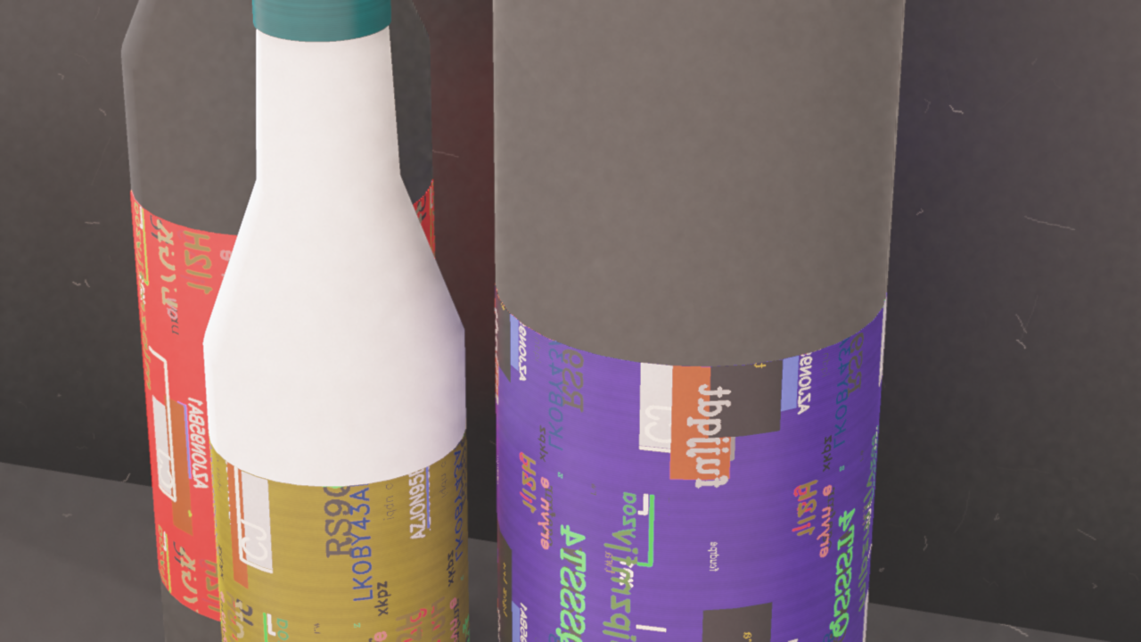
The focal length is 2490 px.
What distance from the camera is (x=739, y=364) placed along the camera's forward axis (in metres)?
0.523

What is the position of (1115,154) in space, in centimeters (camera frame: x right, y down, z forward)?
(14.4, -4.4, 65.6)

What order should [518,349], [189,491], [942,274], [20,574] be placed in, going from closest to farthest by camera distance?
[518,349], [189,491], [942,274], [20,574]

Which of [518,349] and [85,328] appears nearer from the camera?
[518,349]

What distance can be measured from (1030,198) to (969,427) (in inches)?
2.82

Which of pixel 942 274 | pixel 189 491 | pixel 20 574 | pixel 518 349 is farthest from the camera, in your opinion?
pixel 20 574

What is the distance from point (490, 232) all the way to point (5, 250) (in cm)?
16.2

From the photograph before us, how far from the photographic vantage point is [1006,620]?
0.722 metres

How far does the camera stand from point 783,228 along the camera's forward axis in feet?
1.682

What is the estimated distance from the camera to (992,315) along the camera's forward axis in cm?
68.5

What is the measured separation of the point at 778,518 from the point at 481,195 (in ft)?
0.675

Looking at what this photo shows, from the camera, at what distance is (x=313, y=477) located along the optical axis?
557 mm

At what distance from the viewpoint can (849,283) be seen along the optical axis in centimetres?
53.0

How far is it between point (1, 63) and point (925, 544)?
31.0 cm

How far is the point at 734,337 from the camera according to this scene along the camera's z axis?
0.520 metres

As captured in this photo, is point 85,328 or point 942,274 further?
point 85,328

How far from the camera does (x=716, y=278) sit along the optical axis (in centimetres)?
51.4

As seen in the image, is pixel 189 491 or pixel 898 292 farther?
pixel 898 292

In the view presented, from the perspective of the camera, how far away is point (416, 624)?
580mm

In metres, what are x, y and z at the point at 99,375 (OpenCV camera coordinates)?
(-0.148, 0.017, 0.785)

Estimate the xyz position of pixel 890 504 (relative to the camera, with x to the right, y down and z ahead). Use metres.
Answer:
(0.092, 0.053, 0.719)

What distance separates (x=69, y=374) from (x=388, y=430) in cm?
26.1

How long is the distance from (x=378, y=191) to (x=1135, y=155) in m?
0.219
